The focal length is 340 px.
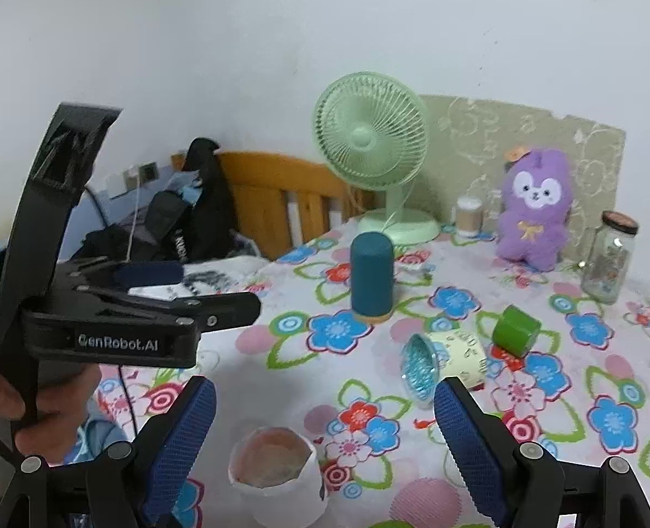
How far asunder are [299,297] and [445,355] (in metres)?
0.264

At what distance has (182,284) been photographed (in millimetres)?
688

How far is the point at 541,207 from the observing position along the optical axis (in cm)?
48.5

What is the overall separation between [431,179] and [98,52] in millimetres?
1366

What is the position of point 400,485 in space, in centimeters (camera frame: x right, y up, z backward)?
(6.4, -18.3, -23.2)

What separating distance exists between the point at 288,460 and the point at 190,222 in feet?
3.079

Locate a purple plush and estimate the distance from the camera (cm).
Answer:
(537,207), 49.0 cm

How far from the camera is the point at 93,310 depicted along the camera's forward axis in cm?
11.3

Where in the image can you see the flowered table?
(609, 421)

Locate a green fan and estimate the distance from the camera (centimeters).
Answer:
[373,149], 53.2 centimeters

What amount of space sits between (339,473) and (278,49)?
969mm

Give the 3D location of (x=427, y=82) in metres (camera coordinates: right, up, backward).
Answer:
(0.212, 0.384, -0.612)

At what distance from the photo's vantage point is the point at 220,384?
35.3cm

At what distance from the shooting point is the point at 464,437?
0.274 ft

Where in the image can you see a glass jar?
(610, 263)

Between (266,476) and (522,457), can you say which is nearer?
(522,457)

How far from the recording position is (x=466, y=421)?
8.4 cm

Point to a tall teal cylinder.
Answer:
[371,275]

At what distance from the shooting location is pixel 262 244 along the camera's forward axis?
1152 millimetres

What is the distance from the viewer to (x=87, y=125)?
101 millimetres

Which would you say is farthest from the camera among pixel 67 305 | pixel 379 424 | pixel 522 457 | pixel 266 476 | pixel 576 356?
pixel 576 356

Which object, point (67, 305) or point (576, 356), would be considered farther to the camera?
point (576, 356)

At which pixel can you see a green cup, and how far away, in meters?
[517,330], 0.333 meters
